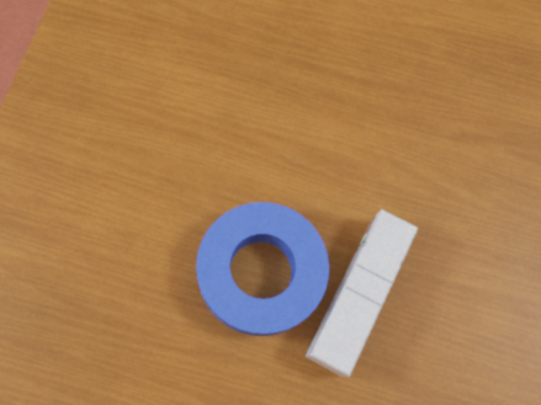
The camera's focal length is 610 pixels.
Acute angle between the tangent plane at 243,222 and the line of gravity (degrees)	90
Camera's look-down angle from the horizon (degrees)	73
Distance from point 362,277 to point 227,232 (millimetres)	69
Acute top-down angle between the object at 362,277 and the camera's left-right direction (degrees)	63
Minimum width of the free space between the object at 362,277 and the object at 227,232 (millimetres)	7
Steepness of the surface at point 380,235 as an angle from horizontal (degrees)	0
